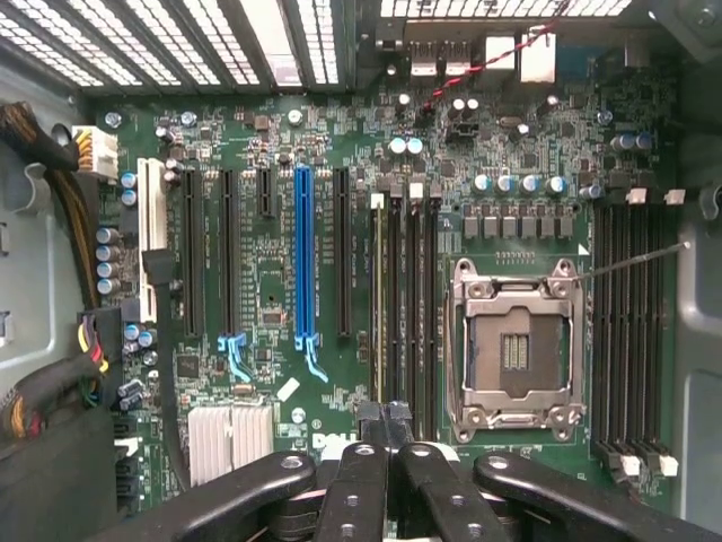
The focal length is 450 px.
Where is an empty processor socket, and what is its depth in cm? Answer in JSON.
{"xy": [518, 350], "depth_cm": 24.5}
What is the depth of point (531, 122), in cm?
24.4
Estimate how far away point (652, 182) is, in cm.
24.1
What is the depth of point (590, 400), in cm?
24.9
